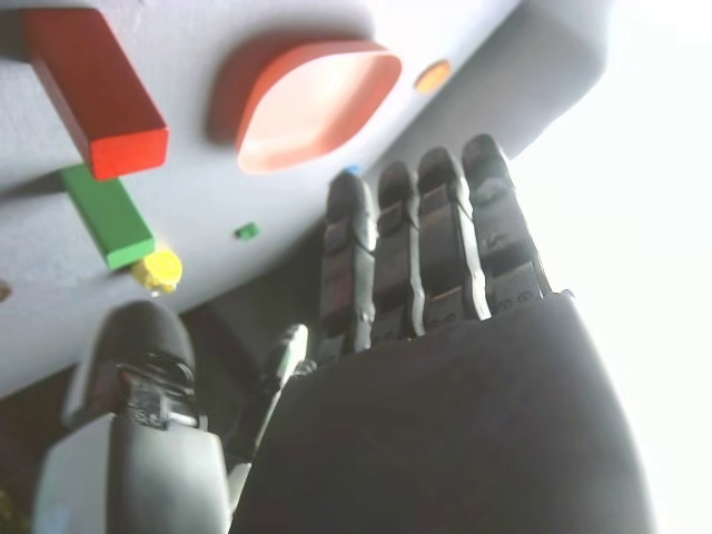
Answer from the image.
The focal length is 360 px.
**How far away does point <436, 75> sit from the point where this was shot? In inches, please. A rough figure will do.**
It's 15 inches away.

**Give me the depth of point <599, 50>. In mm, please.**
Approximately 353 millimeters.

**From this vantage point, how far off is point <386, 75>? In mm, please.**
Approximately 297 millimeters.

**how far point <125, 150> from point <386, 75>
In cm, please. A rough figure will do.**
~22 centimeters

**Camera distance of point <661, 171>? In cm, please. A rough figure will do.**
40 centimeters or so.

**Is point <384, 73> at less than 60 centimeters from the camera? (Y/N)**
Y

